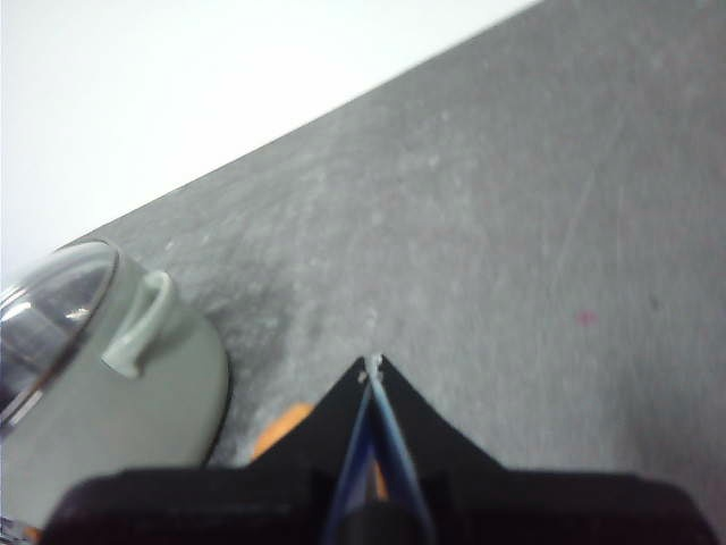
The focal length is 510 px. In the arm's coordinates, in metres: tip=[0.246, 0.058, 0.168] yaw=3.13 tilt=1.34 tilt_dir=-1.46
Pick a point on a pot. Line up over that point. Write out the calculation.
Pot: at (126, 410)
Going straight down, the gripper lands: below the image
Gap right in the image: about -0.203 m
Gap up in the image: about 0.112 m
Image right, in the arm's axes = (cos(yaw), sin(yaw)) = (cos(3.13), sin(3.13)) = (-1.000, 0.012)
Image up, in the arm's axes = (-sin(yaw), cos(yaw)) = (-0.012, -1.000)
Move = gap right * image right + gap up * image up = -0.203 * (-1.000, 0.012) + 0.112 * (-0.012, -1.000) = (0.202, -0.114) m
Target = tip + move = (0.246, 0.058) + (0.202, -0.114) = (0.448, -0.056) m
Distance to move = sqrt(0.202^2 + (-0.114)^2) = 0.232 m
Lined up already (within 0.02 m)? 0.232 >= 0.02, so no
